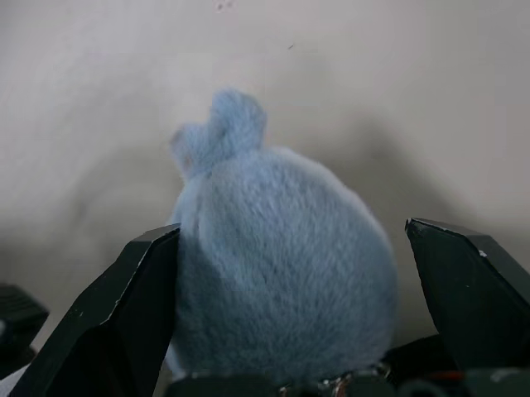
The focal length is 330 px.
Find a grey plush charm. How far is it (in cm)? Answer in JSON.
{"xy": [277, 274], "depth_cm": 7.5}
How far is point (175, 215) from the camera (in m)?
0.097
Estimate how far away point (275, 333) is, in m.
0.073
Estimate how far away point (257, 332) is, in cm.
7.3
